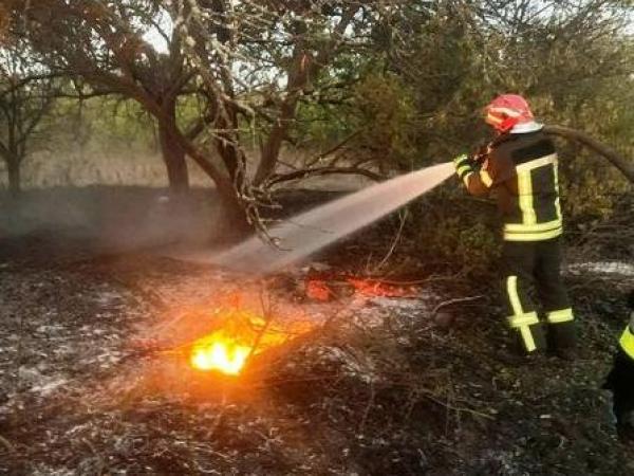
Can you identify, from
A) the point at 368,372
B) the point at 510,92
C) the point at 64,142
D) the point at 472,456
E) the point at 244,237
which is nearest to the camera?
the point at 472,456

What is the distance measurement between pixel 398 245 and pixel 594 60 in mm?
2639

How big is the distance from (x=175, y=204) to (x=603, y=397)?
7376 millimetres

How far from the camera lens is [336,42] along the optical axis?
227 inches

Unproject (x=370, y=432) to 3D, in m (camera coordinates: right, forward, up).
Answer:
(0.31, 3.79, -1.14)

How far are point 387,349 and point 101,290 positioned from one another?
271cm

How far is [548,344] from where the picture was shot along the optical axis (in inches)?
199

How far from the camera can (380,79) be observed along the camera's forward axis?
590cm

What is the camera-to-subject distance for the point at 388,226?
758cm

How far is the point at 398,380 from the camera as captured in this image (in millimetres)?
4398

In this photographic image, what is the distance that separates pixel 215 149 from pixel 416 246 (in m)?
3.99

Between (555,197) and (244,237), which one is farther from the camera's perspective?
(244,237)

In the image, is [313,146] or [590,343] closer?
[590,343]

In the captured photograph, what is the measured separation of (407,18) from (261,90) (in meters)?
1.58

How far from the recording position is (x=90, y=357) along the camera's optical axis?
14.9 ft

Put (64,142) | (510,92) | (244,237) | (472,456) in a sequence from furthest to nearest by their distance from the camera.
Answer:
(64,142)
(244,237)
(510,92)
(472,456)

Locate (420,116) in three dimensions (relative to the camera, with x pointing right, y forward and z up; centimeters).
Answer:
(94, 587, 110)

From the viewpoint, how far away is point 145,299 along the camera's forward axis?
5.69 meters

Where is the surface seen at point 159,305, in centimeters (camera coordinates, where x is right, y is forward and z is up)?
(-137, 558, -58)

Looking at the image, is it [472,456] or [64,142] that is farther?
[64,142]

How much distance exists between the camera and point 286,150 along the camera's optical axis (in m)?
9.39

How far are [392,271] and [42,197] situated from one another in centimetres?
770

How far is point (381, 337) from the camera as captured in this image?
5121 millimetres
